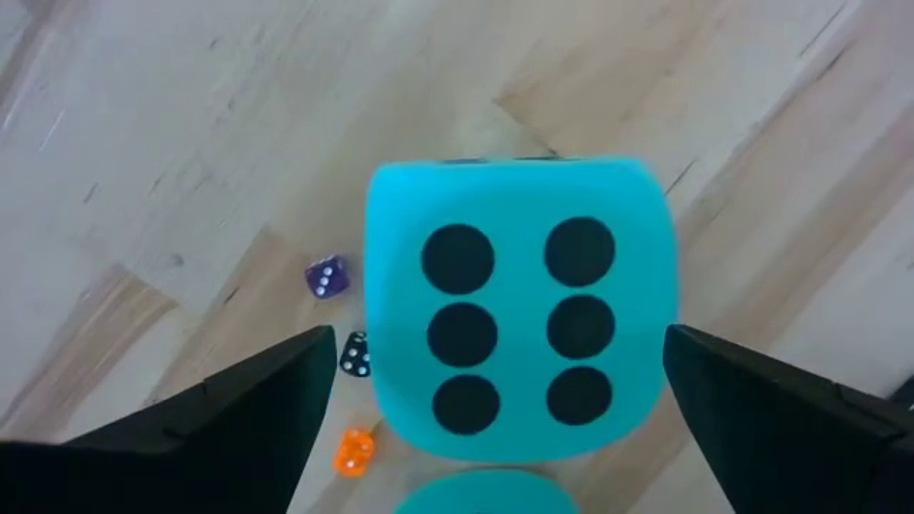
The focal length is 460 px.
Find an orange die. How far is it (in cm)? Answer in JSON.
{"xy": [357, 444], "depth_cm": 19.9}
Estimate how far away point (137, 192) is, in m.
0.179
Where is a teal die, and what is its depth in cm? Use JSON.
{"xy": [521, 247], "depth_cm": 10.7}
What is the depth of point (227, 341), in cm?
19.4
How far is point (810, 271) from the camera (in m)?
0.199
